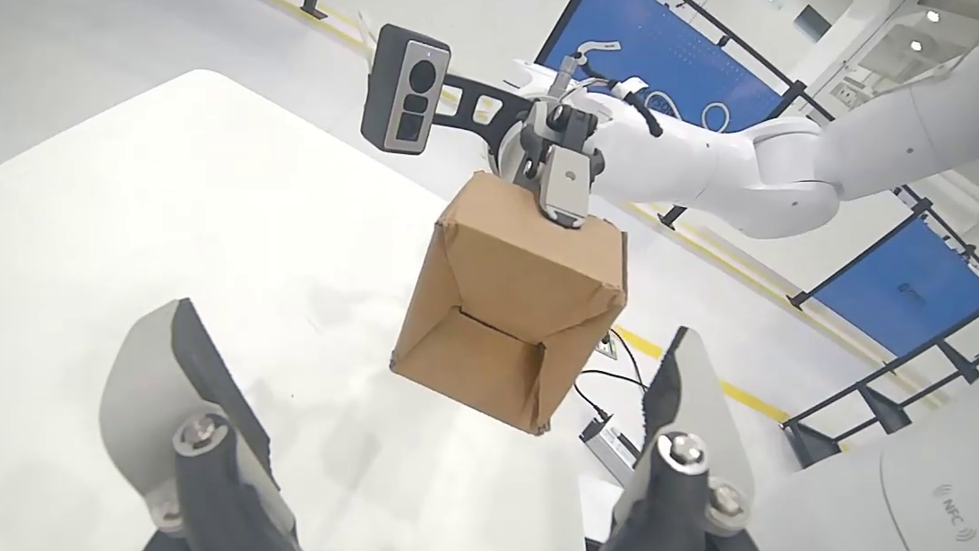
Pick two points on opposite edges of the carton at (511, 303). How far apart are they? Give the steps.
Real span: about 7.6 cm
Edges: (422, 267), (599, 340)
Apparent span = sqrt((599 - 422)^2 + (340 - 267)^2) = 191 px
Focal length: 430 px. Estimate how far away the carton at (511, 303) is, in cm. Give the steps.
Depth = focal length * real span / apparent span = 430 * 7.6 / 191 = 17.1 cm
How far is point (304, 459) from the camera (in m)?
0.314
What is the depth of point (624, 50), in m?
2.554
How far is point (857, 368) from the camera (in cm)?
312.7
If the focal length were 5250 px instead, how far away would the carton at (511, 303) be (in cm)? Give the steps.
Depth = focal length * real span / apparent span = 5250 * 7.6 / 191 = 208.9 cm
